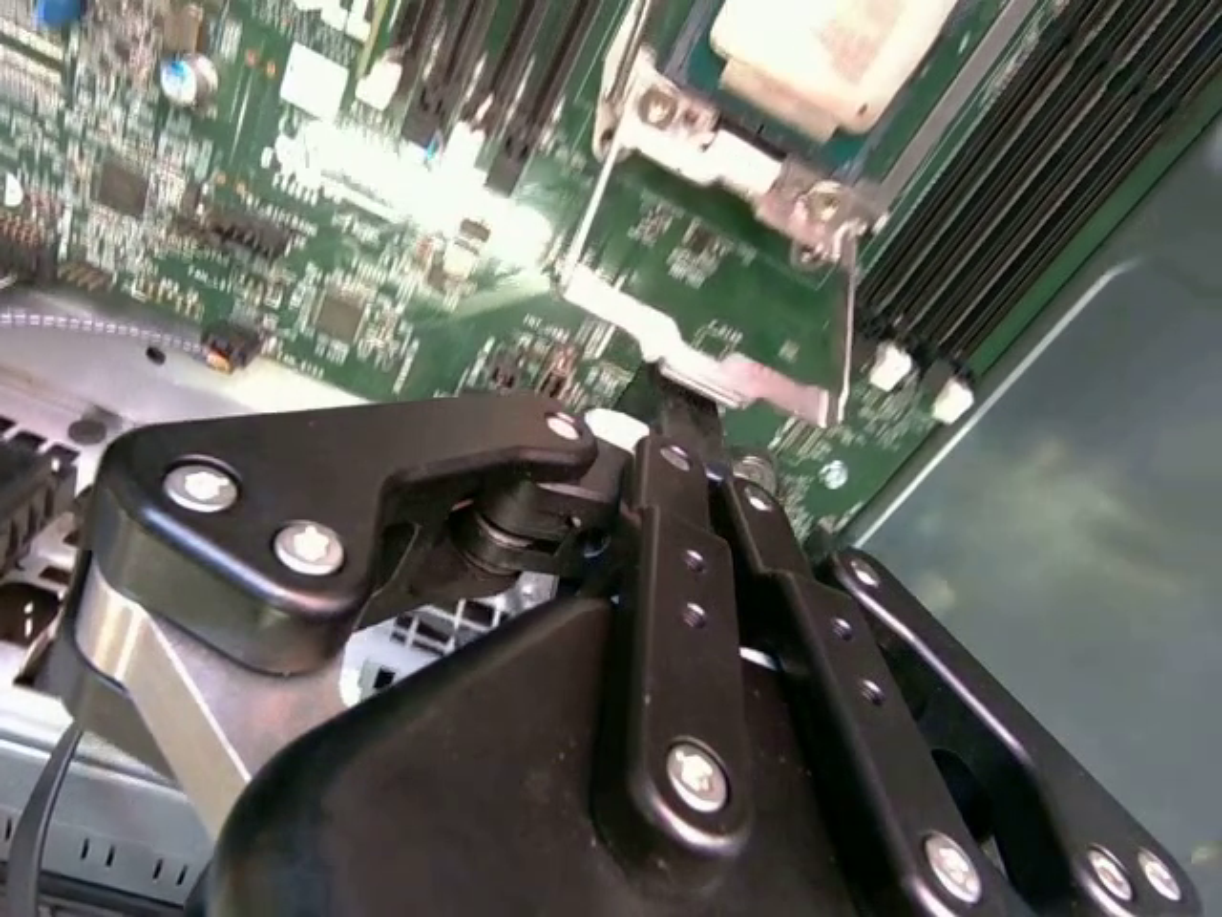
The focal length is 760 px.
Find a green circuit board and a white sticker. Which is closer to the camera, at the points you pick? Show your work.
Green circuit board: at (405, 287), depth ≈ 19.8 cm
White sticker: at (316, 81), depth ≈ 17.2 cm
Compare the depths: 17.2 < 19.8
Closer to the camera: white sticker
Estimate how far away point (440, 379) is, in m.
0.213
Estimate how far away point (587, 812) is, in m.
0.063
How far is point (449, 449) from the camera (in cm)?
9.5
